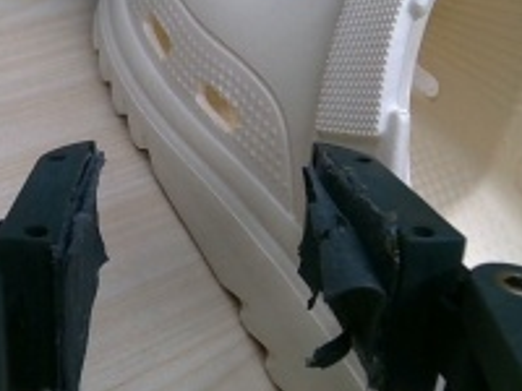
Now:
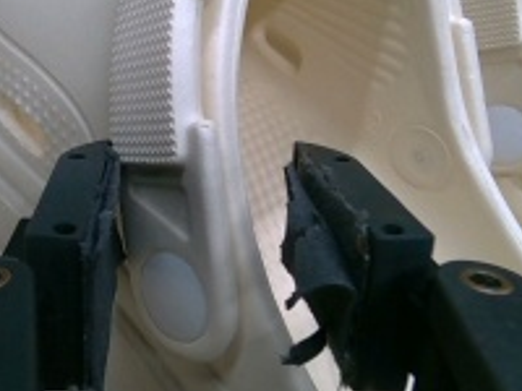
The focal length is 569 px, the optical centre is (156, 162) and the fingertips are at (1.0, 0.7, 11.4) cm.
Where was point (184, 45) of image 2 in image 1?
[397, 52]
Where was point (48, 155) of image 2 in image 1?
[238, 131]
